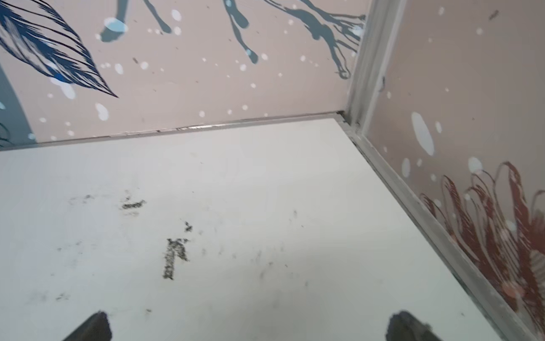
Depth-wise, of point (184, 22) and point (521, 258), the nearer is point (521, 258).
Seen from the camera, point (332, 121) lies at a depth of 0.512m.
distance from point (35, 221) to point (184, 22) is roughly 0.317m
The estimated depth of point (472, 250) from the camera is 0.380m.
Looking through the camera, point (46, 327) is about 0.238m away.
The real-world distance between point (46, 327) and point (484, 149) is approximately 0.478m.
The actual distance between point (521, 258) and point (472, 250) is close to 0.058m.
From where the picture was taken, point (484, 149) is about 0.344m away.
